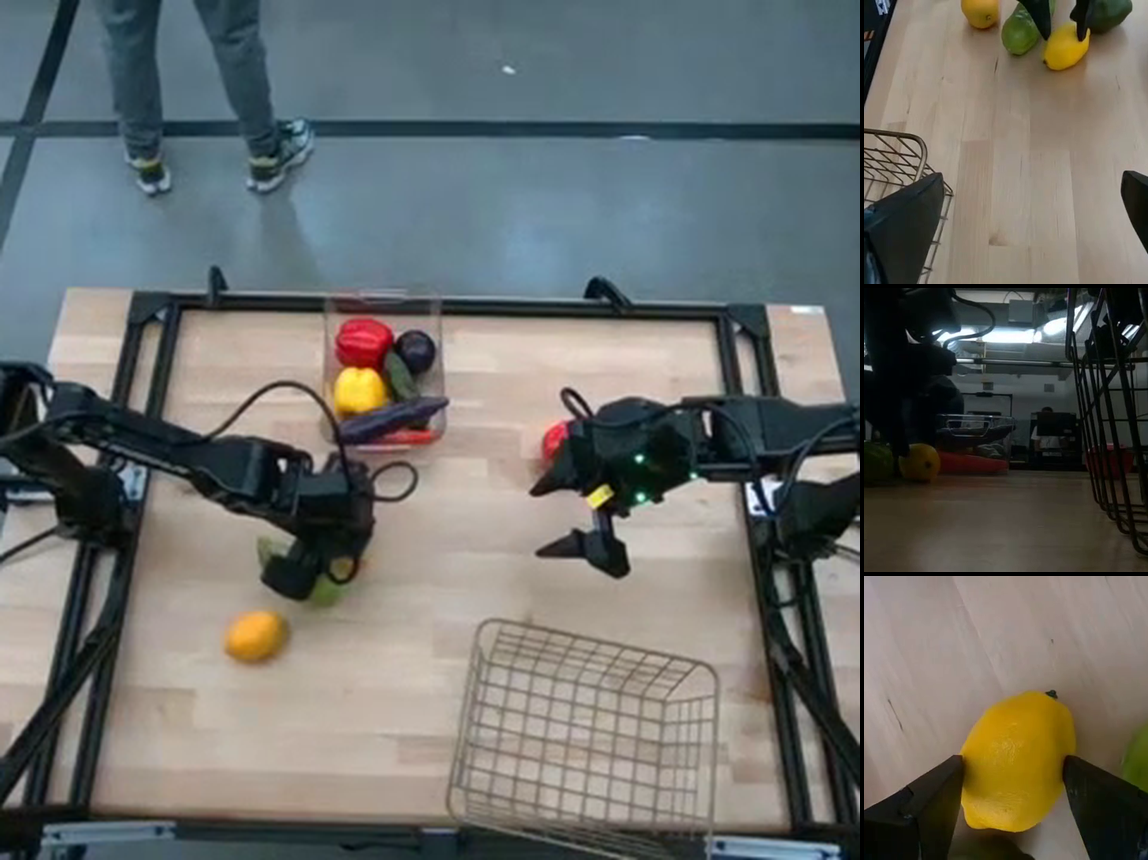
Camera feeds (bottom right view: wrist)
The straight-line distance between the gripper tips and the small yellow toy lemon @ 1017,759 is 1 centimetre.
